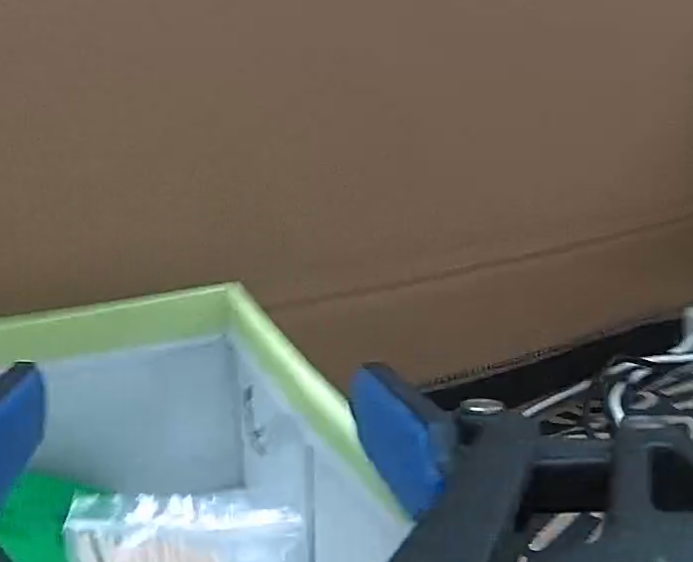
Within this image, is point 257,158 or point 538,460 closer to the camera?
point 538,460

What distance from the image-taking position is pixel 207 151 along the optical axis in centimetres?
31.6

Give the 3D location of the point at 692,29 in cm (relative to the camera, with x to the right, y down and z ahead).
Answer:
(24.9, -16.4, 46.4)

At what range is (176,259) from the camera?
323 millimetres

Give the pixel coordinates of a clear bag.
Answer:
(197, 528)

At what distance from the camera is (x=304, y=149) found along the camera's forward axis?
339 millimetres

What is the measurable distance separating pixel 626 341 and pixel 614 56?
7.37 inches

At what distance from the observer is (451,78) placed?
0.370m

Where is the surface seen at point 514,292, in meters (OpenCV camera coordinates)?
(0.098, 0.008, 0.431)

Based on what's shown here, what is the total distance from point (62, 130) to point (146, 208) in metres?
0.050

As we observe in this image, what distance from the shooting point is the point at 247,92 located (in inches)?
12.52

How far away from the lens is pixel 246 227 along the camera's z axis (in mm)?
335

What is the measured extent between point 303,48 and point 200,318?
5.16 inches

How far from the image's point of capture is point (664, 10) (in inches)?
17.47

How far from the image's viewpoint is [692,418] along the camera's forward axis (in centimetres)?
38.2

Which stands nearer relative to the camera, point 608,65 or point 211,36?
point 211,36

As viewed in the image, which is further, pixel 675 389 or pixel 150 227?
pixel 675 389

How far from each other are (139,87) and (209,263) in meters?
0.084
